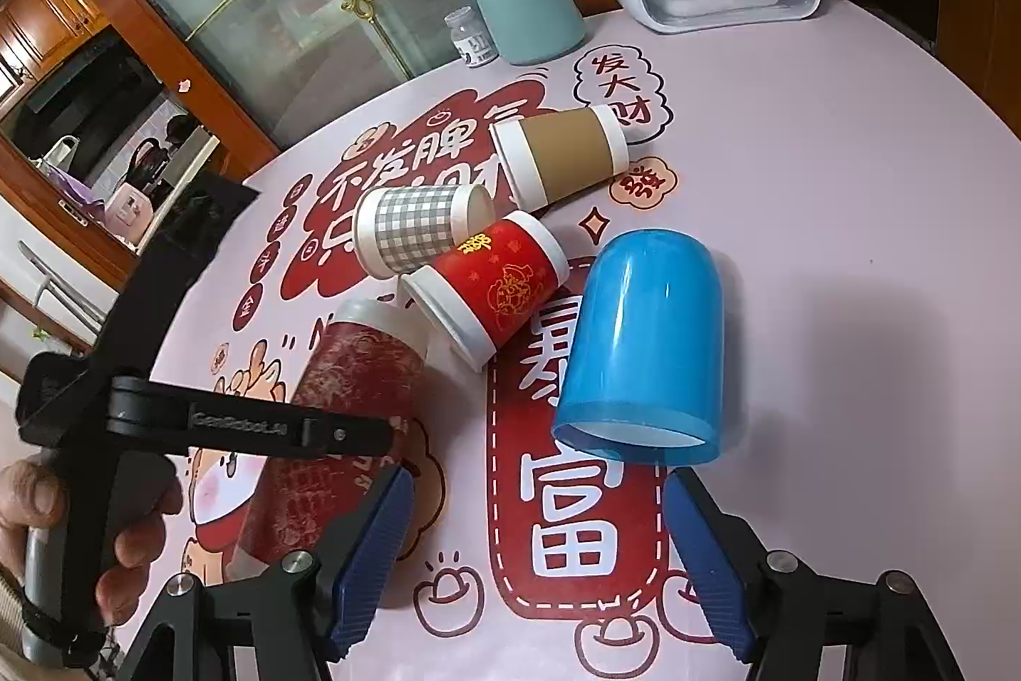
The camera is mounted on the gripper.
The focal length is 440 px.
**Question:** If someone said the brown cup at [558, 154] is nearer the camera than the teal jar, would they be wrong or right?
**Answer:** Right.

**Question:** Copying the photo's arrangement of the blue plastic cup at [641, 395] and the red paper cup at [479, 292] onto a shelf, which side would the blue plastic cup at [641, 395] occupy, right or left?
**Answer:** Right.

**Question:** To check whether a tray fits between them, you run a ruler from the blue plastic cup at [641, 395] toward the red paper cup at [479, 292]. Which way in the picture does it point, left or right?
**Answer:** Left.

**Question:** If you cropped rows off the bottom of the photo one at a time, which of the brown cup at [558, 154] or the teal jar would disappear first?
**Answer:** The brown cup.

